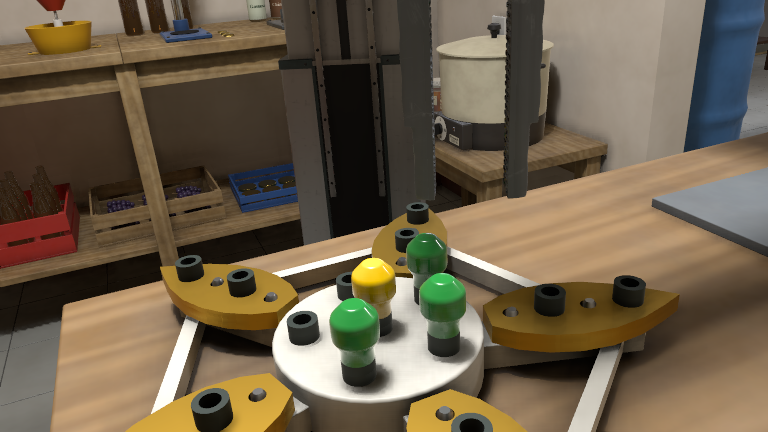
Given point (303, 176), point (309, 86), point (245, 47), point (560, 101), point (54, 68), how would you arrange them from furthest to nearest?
point (560, 101), point (245, 47), point (54, 68), point (303, 176), point (309, 86)

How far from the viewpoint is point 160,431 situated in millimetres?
286

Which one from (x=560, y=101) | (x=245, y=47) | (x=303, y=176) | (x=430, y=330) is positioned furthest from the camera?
(x=560, y=101)

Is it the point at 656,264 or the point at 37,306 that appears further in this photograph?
the point at 37,306

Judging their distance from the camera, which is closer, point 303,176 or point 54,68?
point 303,176

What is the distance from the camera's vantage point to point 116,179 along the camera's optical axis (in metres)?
2.358

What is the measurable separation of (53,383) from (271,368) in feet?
5.527

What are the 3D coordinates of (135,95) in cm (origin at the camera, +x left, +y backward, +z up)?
(73.3, -176.1, 35.6)

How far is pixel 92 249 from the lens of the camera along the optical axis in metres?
1.957

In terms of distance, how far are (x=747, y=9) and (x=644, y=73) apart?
0.437 meters

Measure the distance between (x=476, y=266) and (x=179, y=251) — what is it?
2253mm

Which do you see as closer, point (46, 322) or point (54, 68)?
point (54, 68)

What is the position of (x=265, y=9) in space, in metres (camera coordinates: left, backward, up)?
(0.442, -2.228, 0.771)

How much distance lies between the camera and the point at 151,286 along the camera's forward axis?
0.481 m

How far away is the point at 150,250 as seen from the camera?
76.77 inches

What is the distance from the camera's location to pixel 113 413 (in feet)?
1.136

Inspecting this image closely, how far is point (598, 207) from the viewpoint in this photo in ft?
1.856

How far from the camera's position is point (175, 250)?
1.976 m

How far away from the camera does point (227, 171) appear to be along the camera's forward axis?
2.528m

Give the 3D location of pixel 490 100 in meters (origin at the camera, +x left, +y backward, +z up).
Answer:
(-0.321, -1.800, 0.348)

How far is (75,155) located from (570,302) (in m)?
2.314

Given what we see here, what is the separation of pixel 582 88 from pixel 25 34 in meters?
1.900

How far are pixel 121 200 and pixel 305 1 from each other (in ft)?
4.948
